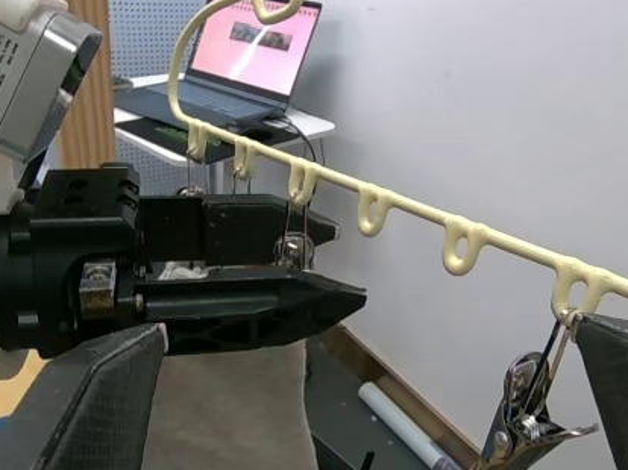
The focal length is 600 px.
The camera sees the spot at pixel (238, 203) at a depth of 22.4 centimeters.
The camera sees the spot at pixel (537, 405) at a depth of 16.2 centimeters.
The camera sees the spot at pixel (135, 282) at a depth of 17.7 centimeters.
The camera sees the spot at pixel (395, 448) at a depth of 117.0 centimeters.
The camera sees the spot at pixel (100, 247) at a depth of 17.4 centimeters.
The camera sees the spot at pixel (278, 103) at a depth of 121.8 centimeters.
